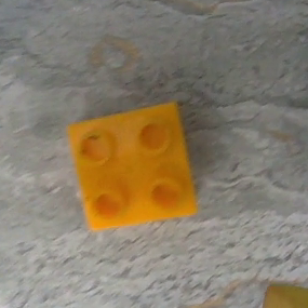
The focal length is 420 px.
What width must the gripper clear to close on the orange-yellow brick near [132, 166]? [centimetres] About 3.1 centimetres, judging by the image.
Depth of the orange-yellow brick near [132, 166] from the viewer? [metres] About 0.116 metres.
